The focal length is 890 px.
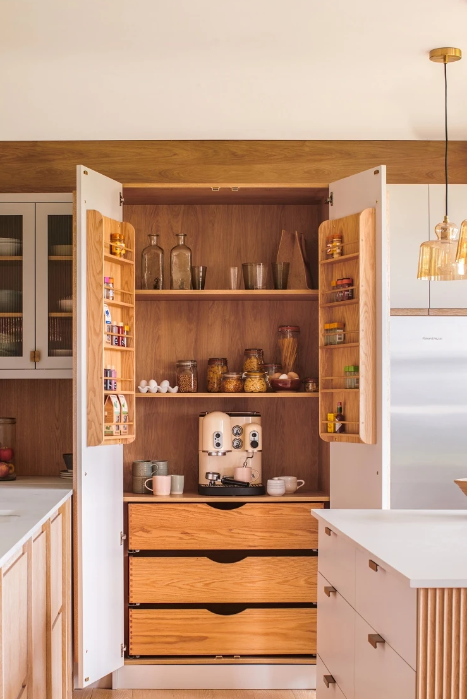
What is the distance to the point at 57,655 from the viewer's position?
3.17m

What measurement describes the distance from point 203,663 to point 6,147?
2.63m

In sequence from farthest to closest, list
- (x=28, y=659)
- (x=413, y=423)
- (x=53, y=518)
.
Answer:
(x=413, y=423) → (x=53, y=518) → (x=28, y=659)

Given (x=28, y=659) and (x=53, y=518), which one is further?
(x=53, y=518)

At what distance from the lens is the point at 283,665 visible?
12.9 feet

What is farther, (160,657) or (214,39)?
(160,657)

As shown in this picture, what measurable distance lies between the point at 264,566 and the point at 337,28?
2.23m

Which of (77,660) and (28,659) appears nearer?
(28,659)

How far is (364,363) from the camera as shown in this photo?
363 centimetres

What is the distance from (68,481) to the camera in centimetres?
394

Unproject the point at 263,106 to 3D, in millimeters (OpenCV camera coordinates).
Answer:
(122, -1039, 3956)

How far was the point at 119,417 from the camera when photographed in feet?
12.6

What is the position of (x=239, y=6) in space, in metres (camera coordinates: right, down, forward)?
(0.01, -1.09, 2.96)

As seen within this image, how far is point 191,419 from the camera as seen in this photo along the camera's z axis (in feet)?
14.8

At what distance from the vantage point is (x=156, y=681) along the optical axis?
3890mm

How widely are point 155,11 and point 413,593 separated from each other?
2.04 metres

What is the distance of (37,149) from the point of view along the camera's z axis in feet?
14.4

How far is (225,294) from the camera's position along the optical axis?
4.22 metres

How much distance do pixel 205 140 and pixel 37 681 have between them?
275 cm

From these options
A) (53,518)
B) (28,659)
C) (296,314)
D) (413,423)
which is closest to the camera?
(28,659)

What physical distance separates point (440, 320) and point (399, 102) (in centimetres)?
94

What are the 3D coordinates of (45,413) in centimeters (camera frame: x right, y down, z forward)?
(-91, 31, 428)

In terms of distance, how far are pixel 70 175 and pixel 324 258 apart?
132cm
